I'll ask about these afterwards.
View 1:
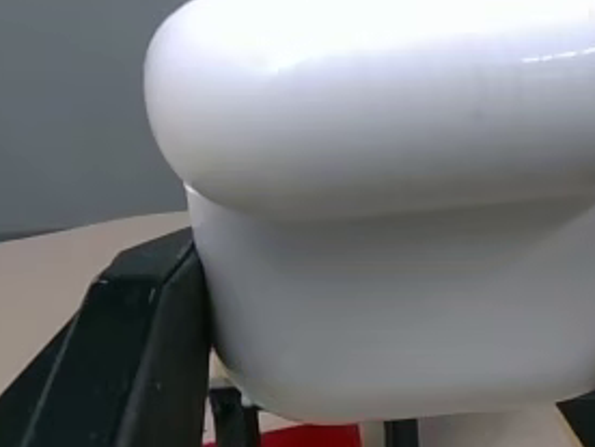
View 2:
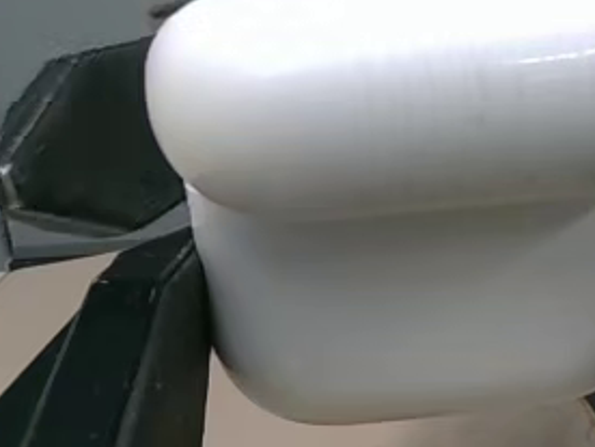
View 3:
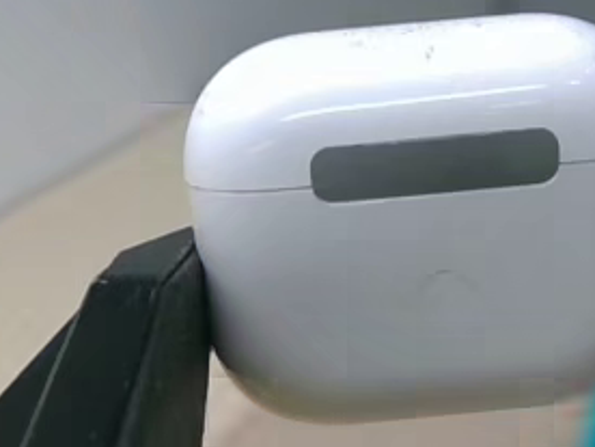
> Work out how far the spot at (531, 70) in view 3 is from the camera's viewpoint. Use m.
0.082 m
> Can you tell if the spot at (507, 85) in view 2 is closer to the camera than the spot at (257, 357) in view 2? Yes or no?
yes
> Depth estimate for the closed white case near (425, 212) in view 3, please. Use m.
0.084 m
